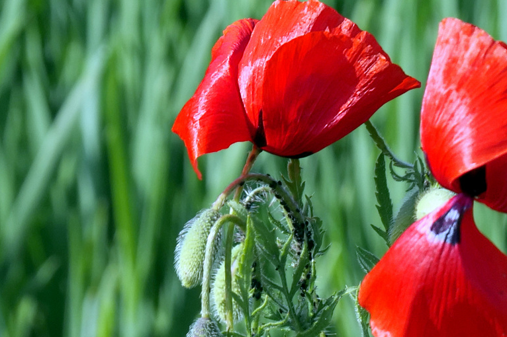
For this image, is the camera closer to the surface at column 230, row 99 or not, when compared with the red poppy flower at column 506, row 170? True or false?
false
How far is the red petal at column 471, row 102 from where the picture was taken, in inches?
around 11.6 inches
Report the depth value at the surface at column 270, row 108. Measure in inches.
around 13.4 inches
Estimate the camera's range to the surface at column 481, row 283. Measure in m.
around 0.291 metres
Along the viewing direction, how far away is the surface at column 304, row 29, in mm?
around 340 millimetres
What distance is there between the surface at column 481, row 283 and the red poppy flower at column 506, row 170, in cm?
around 2.6 centimetres
